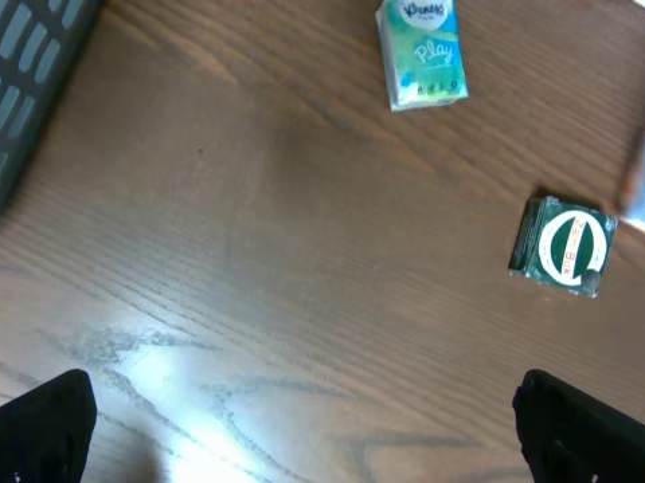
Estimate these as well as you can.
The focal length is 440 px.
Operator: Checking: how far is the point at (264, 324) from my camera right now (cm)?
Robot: 32.2 cm
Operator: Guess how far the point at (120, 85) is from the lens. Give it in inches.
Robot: 11.8 in
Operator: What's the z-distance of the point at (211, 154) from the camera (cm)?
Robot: 31.3 cm
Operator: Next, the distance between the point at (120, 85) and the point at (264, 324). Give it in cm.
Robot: 20.0 cm
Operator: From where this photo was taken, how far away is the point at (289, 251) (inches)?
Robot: 12.8 in
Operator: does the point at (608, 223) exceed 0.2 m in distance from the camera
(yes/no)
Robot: yes
